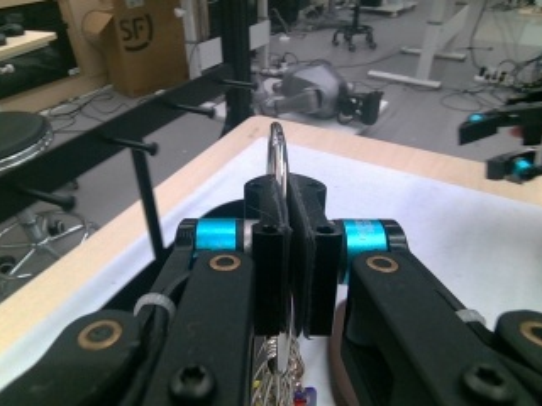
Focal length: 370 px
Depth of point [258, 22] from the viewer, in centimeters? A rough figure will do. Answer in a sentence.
From where the picture was taken, point [258, 22] is about 246cm away.

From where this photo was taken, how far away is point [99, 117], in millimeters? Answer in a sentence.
Along the camera's viewing axis, point [99, 117] is 2186mm out.

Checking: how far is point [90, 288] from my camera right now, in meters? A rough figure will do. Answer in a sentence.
Point [90, 288] lies at roughly 0.37m from the camera.

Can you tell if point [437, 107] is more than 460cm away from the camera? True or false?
False.

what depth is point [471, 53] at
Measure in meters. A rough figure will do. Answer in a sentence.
Measured from the camera, point [471, 53] is 2.96m away.

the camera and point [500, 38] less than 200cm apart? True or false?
False.

